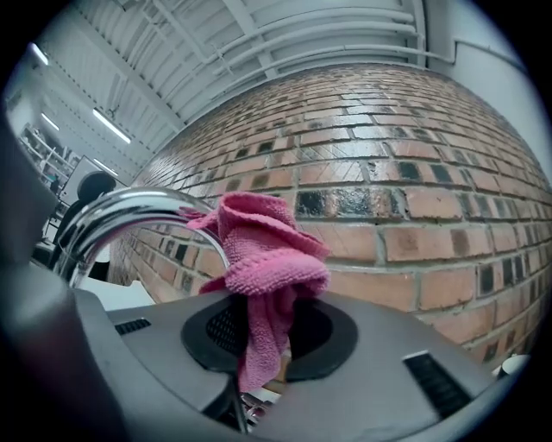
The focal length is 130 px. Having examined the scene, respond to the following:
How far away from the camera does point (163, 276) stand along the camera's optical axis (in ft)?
0.916

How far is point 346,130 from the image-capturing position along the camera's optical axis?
0.240 m

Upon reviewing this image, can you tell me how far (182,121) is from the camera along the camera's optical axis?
159.0 centimetres

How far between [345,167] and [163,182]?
86.6 cm

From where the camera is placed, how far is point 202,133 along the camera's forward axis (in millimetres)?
698

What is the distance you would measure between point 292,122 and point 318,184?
25.7 cm

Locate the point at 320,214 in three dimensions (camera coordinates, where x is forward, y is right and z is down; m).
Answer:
(0.190, 0.072, -0.007)

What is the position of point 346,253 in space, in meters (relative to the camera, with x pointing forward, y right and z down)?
(0.154, 0.096, 0.044)

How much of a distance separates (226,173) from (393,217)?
37.8 centimetres

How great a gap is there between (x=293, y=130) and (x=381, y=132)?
0.707ft

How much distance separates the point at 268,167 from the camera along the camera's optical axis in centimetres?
28.0

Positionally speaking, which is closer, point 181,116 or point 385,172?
point 385,172

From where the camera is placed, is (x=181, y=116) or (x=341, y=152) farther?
(x=181, y=116)

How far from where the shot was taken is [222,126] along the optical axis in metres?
0.578

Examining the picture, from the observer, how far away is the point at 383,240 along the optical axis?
5.51 inches

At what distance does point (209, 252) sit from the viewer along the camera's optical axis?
0.805 feet

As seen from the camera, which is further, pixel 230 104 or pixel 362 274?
pixel 230 104
